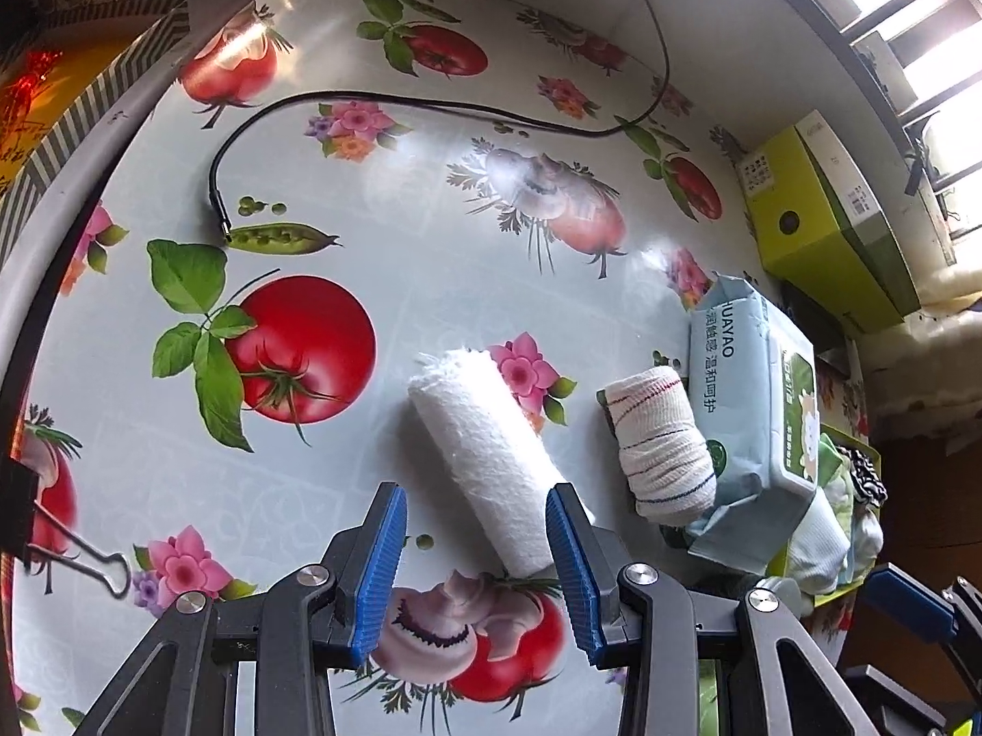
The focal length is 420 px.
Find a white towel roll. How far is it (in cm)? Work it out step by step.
Position in the image: (503, 470)
Edges: (456, 482), (537, 436)
Size in the image = √((537 - 456)² + (482 - 436)²) = 93 px
Physical size ≈ 4.0 cm
Distance from the camera = focal length · physical size / size in the image = 420 · 4.0 / 93 = 18.1 cm
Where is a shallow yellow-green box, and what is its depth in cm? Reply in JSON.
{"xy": [807, 186], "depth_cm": 26.9}
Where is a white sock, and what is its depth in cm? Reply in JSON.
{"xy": [666, 464], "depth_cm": 18.3}
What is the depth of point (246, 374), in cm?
16.3
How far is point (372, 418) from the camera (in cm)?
17.9
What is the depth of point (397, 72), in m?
0.221
